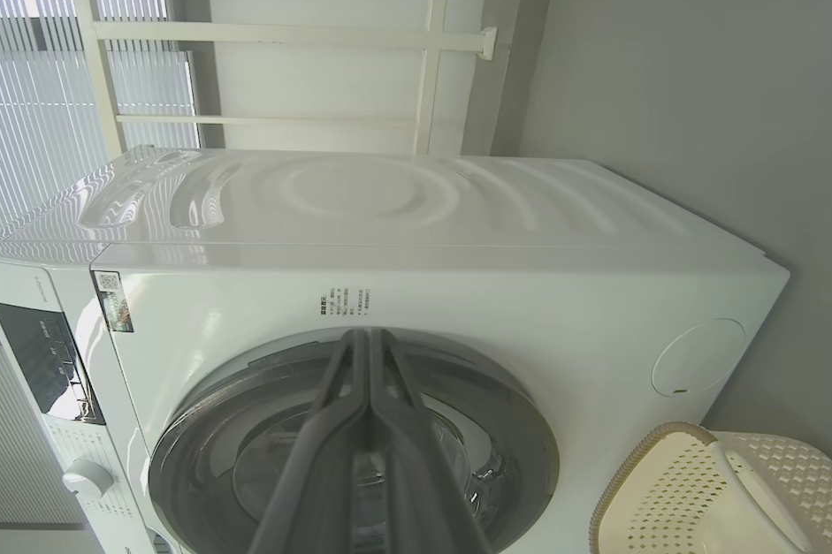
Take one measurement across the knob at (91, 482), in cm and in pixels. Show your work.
Real size ≈ 5.3 cm
Endpoints: (69, 467), (106, 492)
Size in the image = √((106 - 69)² + (492 - 467)²) = 45 px
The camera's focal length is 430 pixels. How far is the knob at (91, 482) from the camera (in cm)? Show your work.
Distance = focal length · real size / size in the image = 430 · 5.3 / 45 = 50.6 cm
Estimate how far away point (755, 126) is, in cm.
46.5
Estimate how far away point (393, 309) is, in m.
0.406
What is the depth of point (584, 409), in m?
0.479
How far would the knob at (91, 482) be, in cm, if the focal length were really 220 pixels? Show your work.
Distance = focal length · real size / size in the image = 220 · 5.3 / 45 = 25.9 cm
